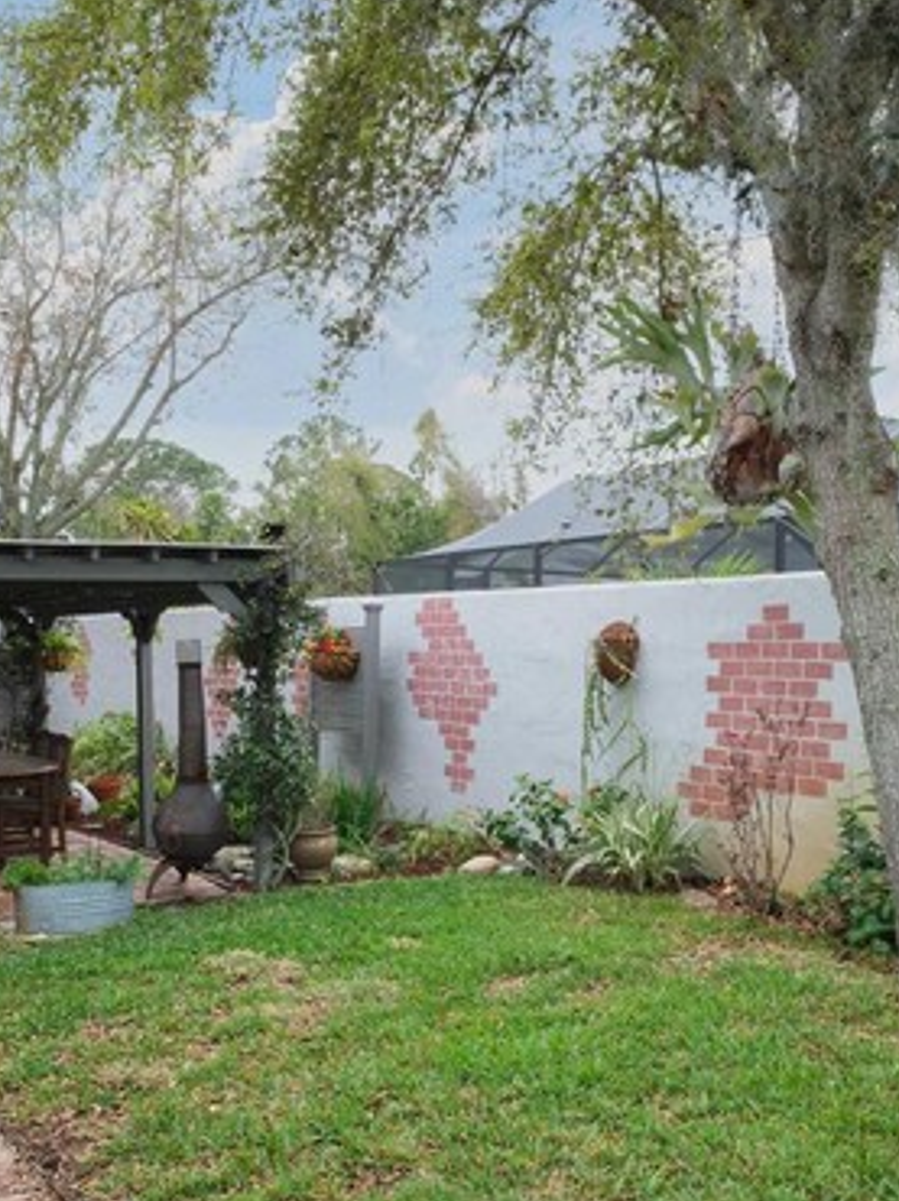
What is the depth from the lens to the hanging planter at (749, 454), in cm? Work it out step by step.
Opposite edges: (761, 385), (738, 508)
True size across the view ≈ 39.0 cm
Size in pixels = sqrt((761 - 738)^2 + (508 - 385)^2) = 125 px
Focal length ≈ 1320 px
Distance from the camera = focal length * true size / size in pixels = 1320 * 39.0 / 125 = 411.8 cm
